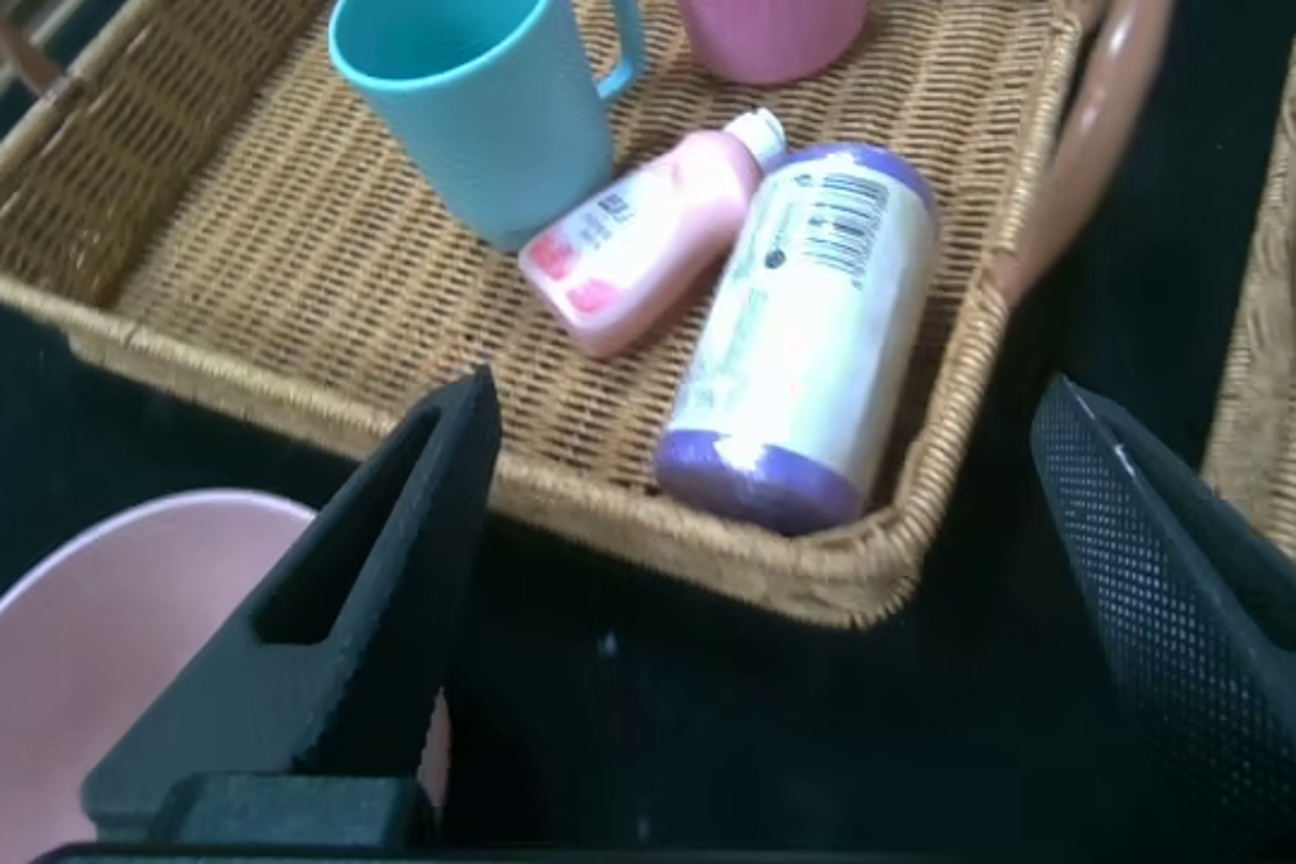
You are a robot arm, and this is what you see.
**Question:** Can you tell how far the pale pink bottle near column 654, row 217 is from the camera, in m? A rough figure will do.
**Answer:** About 0.28 meters from the camera.

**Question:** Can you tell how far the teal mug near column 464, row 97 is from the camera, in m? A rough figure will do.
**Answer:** About 0.24 meters from the camera.

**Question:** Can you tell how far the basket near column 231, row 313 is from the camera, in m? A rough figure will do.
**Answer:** About 0.34 meters from the camera.

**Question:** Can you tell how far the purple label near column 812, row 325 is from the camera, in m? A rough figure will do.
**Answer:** About 0.22 meters from the camera.

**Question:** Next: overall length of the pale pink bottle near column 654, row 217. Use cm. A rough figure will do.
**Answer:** It's about 9 centimeters long.

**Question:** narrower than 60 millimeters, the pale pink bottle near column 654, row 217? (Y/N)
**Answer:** Y

